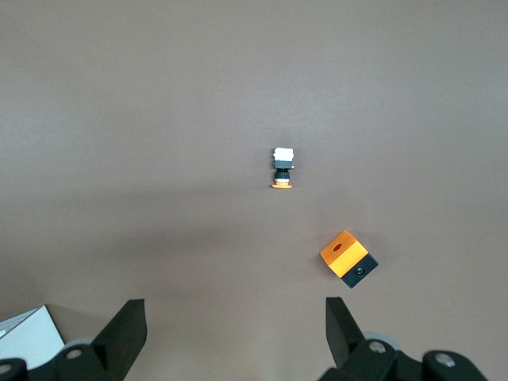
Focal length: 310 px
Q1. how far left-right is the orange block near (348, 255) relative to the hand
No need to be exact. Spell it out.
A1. seven inches right

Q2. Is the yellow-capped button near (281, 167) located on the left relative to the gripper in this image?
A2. no

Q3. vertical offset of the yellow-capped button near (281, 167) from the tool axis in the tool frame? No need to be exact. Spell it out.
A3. two inches up

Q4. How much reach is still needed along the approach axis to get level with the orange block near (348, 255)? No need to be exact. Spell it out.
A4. fifteen inches

